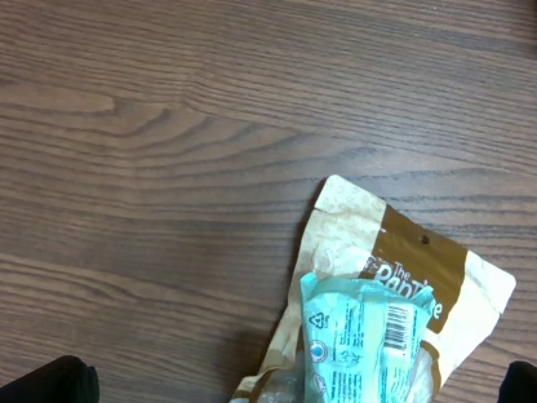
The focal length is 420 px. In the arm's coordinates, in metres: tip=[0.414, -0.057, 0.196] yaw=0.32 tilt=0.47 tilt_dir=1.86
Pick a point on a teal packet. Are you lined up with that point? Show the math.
Teal packet: at (373, 362)
Going straight down, the gripper lands at: (283, 285)
Error right in the image ~ 0.051 m
Error up in the image ~ -0.036 m
Image right, in the arm's axes = (cos(yaw), sin(yaw)) = (cos(0.32), sin(0.32)) = (0.949, 0.315)
Image up, in the arm's axes = (-sin(yaw), cos(yaw)) = (-0.315, 0.949)
Move = error right * image right + error up * image up = 0.051 * (0.949, 0.315) + (-0.036) * (-0.315, 0.949) = (0.060, -0.018) m
Target = tip + move = (0.414, -0.057) + (0.060, -0.018) = (0.474, -0.075) m
Distance to move = sqrt(0.060**2 + (-0.018)**2) = 0.063 m
Lined up (within 0.02 m)? 0.063 >= 0.02, so no
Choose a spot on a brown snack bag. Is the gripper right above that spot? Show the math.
Brown snack bag: at (420, 258)
Going straight down, the gripper lands at: (283, 285)
Error right in the image ~ 0.086 m
Error up in the image ~ 0.022 m
Image right, in the arm's axes = (cos(yaw), sin(yaw)) = (cos(0.32), sin(0.32)) = (0.949, 0.315)
Image up, in the arm's axes = (-sin(yaw), cos(yaw)) = (-0.315, 0.949)
Move = error right * image right + error up * image up = 0.086 * (0.949, 0.315) + 0.022 * (-0.315, 0.949) = (0.075, 0.048) m
Target = tip + move = (0.414, -0.057) + (0.075, 0.048) = (0.489, -0.009) m
Distance to move = sqrt(0.075**2 + 0.048**2) = 0.089 m
Lined up (within 0.02 m)? 0.089 >= 0.02, so no
